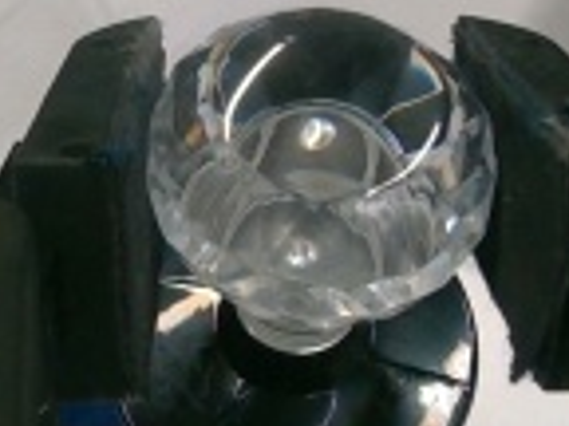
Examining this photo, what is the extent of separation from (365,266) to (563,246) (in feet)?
0.065

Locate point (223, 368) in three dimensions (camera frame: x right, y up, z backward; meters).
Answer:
(-0.008, -0.020, -0.115)

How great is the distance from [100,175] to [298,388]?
0.047m

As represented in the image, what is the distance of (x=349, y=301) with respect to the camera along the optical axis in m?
0.091

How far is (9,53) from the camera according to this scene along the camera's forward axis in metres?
0.261

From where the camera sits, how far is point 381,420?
11.4 cm

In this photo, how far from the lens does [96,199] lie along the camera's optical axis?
8.0 cm

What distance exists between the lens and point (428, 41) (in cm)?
33.0

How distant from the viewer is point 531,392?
249 millimetres

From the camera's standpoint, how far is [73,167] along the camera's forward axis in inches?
3.11

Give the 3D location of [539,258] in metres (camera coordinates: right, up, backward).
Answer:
(0.026, -0.005, -0.090)

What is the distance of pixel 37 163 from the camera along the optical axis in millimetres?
79

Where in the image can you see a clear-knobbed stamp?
(322, 159)
